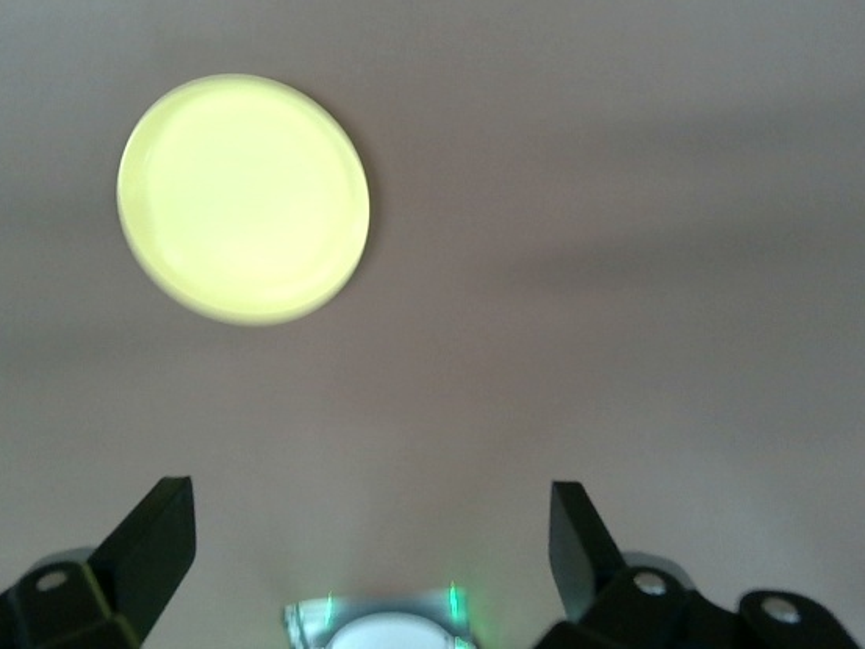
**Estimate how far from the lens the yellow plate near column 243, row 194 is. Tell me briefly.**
Looking through the camera, the yellow plate near column 243, row 194 is about 454 mm away.

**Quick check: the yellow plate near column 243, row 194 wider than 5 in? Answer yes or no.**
Yes.

